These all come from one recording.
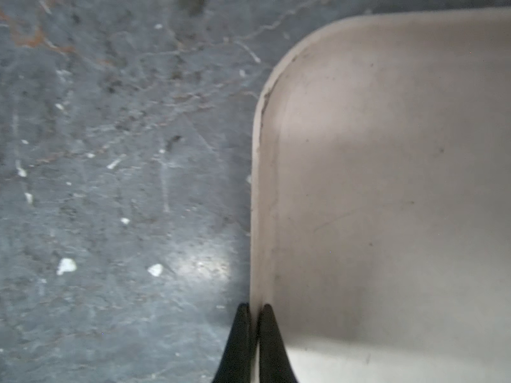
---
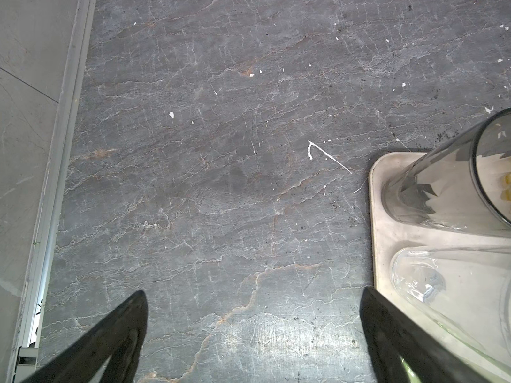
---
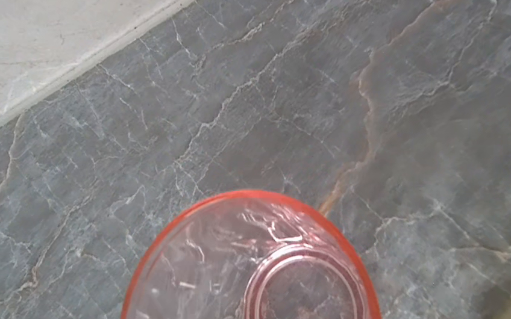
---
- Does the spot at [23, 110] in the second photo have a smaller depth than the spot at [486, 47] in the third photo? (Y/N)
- N.
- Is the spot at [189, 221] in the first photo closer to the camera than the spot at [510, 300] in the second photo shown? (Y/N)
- Y.
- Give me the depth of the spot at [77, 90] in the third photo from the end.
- 96 mm.
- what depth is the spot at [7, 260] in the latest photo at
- 275 mm.
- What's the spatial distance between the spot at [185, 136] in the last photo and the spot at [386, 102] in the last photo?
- 120 mm.
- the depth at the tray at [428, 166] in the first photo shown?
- 80 mm.
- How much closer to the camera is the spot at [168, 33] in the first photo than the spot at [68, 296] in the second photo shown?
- 196 mm.
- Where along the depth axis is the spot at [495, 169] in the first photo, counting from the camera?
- 77 mm.
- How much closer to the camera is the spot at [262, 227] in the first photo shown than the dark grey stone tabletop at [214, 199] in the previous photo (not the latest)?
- 194 mm.
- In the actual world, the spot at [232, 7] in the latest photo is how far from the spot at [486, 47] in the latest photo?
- 152 mm.
